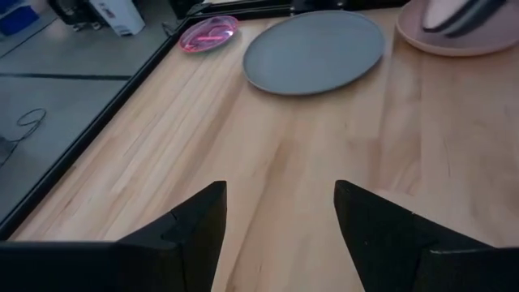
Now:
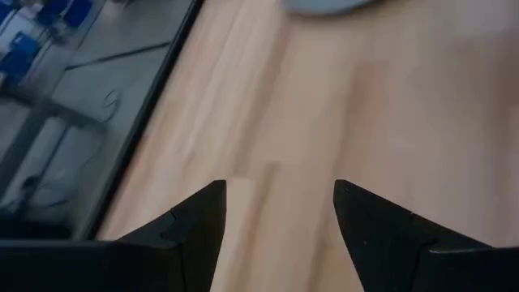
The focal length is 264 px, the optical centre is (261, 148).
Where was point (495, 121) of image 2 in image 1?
hidden
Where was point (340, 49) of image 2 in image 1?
[271, 122]
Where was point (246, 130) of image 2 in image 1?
[183, 175]
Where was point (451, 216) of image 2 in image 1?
[332, 263]
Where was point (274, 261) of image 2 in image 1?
out of view
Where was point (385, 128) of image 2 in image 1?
[295, 189]
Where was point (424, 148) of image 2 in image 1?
[320, 209]
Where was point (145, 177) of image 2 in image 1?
[66, 206]
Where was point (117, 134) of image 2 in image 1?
[27, 157]
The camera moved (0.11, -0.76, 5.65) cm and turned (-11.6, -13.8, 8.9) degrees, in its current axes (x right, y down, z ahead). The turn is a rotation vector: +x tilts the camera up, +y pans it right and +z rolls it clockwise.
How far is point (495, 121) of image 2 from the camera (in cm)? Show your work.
Match in image 1: hidden, so can't triangulate
Depth by eye ≈ 22.1 cm
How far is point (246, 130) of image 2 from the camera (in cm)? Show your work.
Match in image 1: (183, 175)
Lens distortion: small
Corrected for the turn = (183, 175) rotated by (11.6, 13.8, -8.9) degrees = (250, 128)
Shift in x = 250 - 246 = 4 px, too small to triangulate
Depth by eye ≈ 36.6 cm
